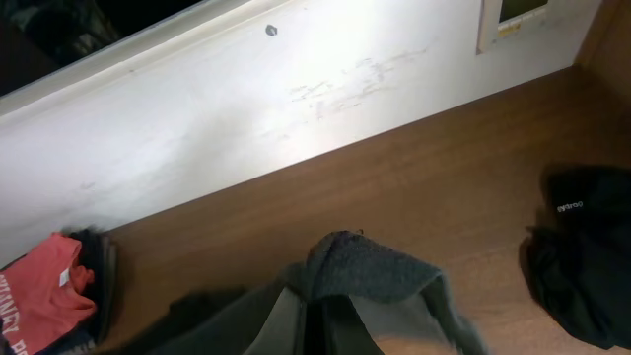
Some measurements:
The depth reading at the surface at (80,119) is 0.573 m.
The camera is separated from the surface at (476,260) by 0.548 m.
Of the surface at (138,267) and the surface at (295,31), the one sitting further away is the surface at (138,267).
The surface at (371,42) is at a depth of 0.553 m.
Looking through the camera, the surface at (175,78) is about 0.541 m away.
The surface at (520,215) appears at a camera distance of 0.565 m.
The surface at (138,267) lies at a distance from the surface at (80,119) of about 0.379 m.
